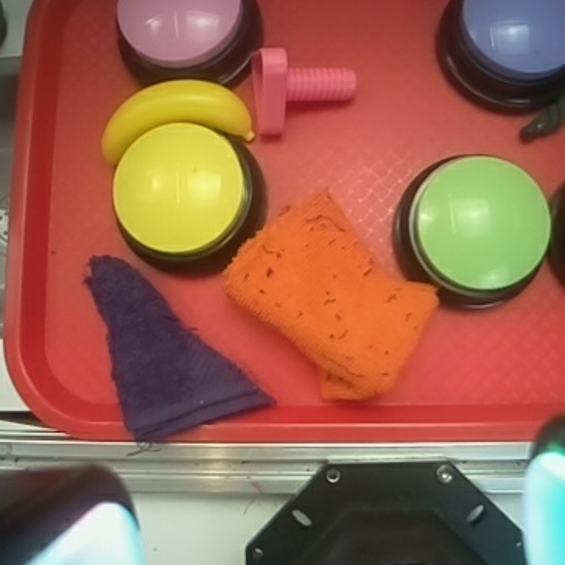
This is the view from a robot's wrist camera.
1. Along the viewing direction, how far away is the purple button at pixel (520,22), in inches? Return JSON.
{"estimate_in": 11.0}
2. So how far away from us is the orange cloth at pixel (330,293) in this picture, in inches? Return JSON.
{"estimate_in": 10.3}
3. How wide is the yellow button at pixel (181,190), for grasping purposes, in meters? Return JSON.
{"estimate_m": 0.074}
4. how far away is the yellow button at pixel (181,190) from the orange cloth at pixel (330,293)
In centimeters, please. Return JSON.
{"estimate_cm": 9.3}
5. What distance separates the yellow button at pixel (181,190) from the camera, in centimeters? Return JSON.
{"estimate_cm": 26.3}
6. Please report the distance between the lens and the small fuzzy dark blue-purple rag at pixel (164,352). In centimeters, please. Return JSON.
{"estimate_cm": 27.5}
